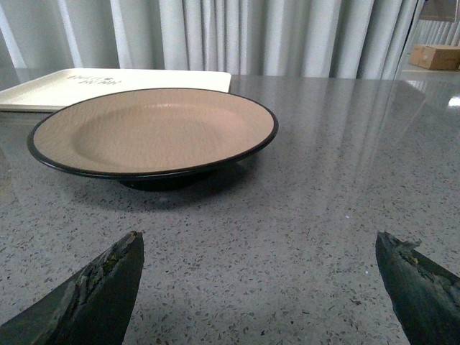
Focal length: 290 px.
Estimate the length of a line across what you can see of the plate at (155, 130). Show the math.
Actual size ≈ 19.6 cm
Opposite edges: (27, 146), (276, 133)
Size in the image = √((276 − 27)² + (146 − 133)²) = 249 px
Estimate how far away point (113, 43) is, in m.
0.705
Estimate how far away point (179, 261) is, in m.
0.184
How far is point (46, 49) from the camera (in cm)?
73.3
